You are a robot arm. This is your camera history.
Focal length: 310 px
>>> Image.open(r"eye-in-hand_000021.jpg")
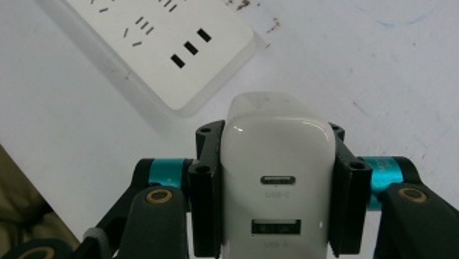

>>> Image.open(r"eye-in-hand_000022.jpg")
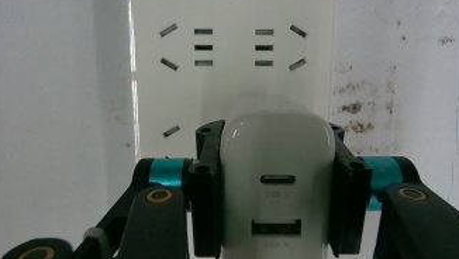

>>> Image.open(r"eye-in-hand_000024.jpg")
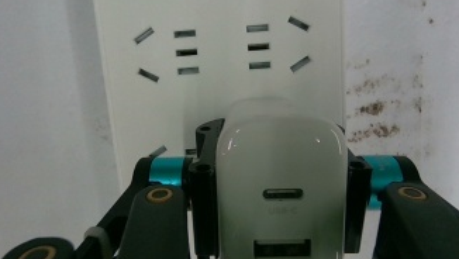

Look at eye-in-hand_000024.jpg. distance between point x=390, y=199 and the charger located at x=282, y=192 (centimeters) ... 2.5
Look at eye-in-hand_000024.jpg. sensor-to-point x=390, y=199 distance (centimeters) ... 7.0
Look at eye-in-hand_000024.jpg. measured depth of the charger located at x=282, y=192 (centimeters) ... 7.3
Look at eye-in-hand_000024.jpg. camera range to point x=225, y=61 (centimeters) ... 10.6
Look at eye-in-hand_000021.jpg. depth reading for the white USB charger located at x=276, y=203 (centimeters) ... 8.3
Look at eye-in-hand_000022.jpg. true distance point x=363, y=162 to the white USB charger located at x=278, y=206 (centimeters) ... 2.6
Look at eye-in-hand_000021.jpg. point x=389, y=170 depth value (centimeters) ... 8.3
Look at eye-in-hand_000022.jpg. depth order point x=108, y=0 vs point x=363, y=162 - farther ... point x=108, y=0
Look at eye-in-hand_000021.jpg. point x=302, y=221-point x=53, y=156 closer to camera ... point x=302, y=221
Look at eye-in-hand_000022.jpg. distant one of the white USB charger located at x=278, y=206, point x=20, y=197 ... point x=20, y=197
